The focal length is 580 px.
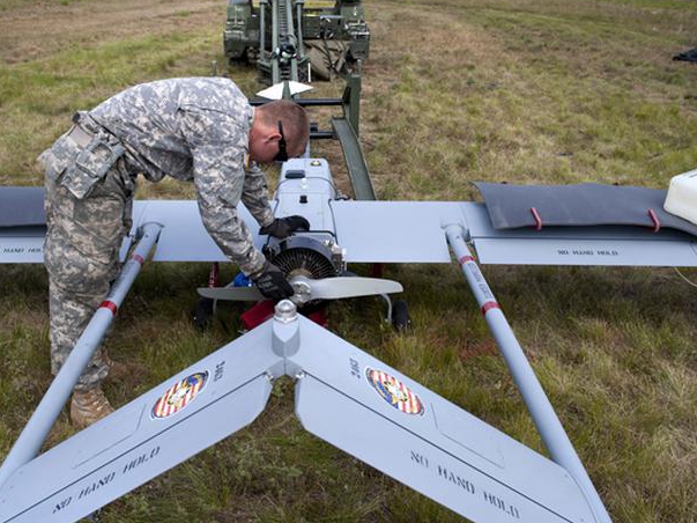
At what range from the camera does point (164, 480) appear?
3516mm

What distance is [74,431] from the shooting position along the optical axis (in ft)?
12.8

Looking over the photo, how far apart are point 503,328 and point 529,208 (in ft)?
5.53

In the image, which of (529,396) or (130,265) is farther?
(130,265)

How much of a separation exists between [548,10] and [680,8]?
9.14 meters

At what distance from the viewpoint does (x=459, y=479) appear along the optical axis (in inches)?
76.6

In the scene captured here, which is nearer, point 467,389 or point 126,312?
point 467,389

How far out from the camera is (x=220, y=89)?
3.57 m

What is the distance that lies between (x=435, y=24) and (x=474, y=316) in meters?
23.6

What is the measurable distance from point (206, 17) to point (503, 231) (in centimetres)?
2525

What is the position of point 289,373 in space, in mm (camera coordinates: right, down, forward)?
(-202, 376, 1980)

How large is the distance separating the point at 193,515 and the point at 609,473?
2.51m

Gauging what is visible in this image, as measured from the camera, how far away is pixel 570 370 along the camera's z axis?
4.75 m

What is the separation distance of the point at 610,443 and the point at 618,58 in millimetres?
17907

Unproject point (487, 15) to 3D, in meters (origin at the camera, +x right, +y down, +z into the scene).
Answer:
(7.18, -12.81, 30.58)

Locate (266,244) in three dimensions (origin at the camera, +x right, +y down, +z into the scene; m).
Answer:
(-0.62, -0.13, 4.38)

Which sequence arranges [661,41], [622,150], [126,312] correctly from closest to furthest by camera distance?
[126,312], [622,150], [661,41]

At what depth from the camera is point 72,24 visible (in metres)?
22.7

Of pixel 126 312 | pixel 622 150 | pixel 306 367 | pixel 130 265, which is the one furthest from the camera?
pixel 622 150

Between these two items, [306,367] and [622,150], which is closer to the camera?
[306,367]

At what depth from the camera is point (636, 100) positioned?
13.5 m

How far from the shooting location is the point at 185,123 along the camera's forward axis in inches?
138

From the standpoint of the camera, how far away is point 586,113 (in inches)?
492
